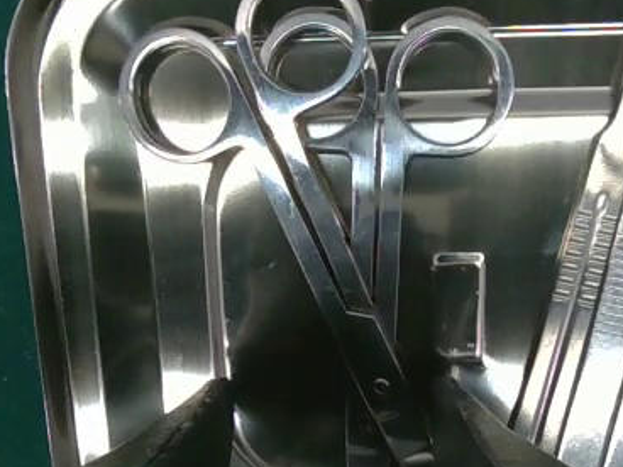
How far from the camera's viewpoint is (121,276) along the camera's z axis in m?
0.158

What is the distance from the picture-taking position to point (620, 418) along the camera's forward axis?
144 millimetres

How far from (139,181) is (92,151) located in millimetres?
12

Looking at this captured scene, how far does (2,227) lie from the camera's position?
0.526 ft

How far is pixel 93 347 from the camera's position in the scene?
6.33 inches

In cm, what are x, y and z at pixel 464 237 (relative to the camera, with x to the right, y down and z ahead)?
(3.4, 0.1, 14.5)

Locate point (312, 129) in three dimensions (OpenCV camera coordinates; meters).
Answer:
(0.000, -0.023, 0.146)

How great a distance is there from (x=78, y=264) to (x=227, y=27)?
64mm

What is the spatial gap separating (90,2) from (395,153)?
73 mm

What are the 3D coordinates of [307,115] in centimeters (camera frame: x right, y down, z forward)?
(-0.1, -2.5, 14.6)

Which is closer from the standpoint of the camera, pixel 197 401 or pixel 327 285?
pixel 197 401

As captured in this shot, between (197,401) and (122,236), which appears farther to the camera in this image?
(122,236)

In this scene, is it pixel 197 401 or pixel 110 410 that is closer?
pixel 197 401

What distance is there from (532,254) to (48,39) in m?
0.116

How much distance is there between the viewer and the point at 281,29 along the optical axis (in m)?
0.144

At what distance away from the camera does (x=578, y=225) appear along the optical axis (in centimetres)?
14.1

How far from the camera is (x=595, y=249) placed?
0.141 metres

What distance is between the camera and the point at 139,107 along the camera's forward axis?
0.151 meters

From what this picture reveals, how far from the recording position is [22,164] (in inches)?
6.12

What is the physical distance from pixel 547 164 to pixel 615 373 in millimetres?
50

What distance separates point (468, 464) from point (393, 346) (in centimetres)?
5.5
